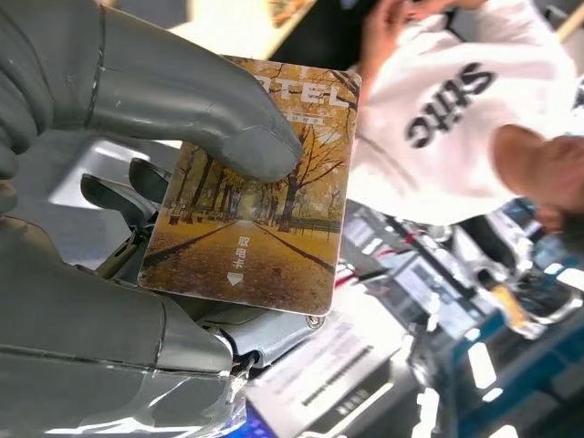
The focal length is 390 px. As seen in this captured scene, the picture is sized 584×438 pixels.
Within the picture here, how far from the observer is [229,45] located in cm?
42.6

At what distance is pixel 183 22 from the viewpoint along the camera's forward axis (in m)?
0.363

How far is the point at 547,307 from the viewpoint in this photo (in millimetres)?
1822

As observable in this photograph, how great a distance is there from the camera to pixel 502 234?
1.832 m
